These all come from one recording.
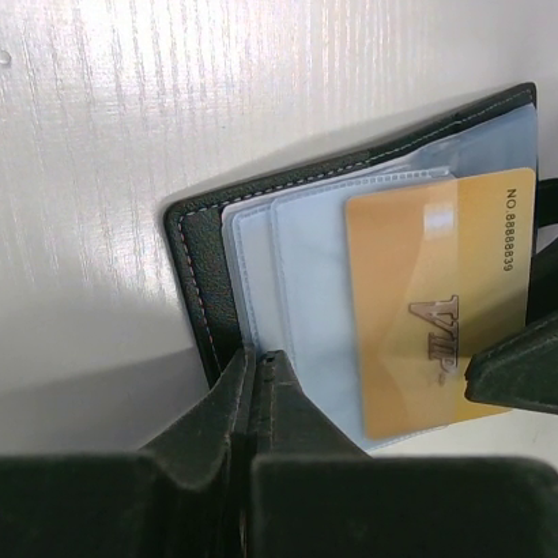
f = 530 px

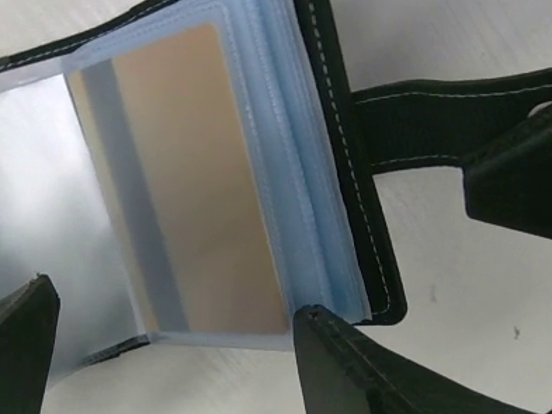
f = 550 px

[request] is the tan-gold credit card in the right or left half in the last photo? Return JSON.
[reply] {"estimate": "left"}
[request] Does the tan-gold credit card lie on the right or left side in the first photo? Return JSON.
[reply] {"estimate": "right"}
